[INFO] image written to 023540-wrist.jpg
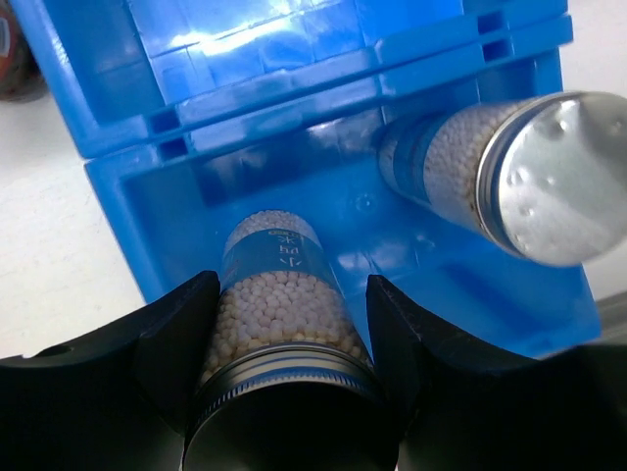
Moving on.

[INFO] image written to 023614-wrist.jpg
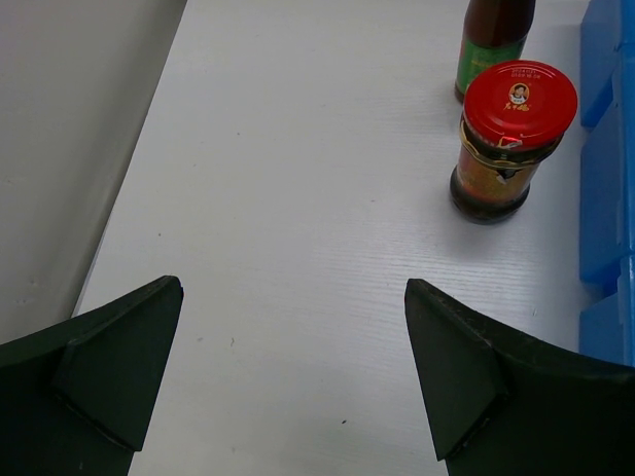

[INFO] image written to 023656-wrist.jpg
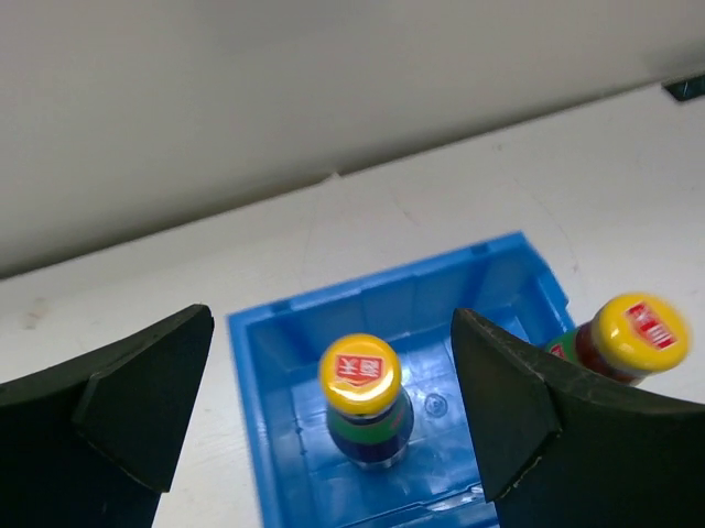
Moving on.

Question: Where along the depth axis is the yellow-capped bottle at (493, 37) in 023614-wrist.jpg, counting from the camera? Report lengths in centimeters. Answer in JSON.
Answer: {"value_cm": 33.0}

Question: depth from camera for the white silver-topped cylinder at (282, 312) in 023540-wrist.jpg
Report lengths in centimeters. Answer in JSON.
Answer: {"value_cm": 11.4}

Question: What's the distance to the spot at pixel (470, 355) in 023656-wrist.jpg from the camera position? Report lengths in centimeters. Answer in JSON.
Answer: {"value_cm": 12.6}

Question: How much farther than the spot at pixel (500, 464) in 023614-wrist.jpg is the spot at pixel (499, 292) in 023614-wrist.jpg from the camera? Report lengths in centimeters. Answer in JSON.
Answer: {"value_cm": 27.3}

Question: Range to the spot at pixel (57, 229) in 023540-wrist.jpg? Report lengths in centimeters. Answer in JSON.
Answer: {"value_cm": 26.9}

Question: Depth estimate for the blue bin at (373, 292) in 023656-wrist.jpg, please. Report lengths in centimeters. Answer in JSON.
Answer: {"value_cm": 28.7}

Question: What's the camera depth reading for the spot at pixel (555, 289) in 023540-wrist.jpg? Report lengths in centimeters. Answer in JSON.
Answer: {"value_cm": 22.3}

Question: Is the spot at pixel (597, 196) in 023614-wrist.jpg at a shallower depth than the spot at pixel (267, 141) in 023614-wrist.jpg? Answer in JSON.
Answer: {"value": true}

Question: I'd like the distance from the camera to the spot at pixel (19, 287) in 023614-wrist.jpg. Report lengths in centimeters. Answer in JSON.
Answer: {"value_cm": 42.8}

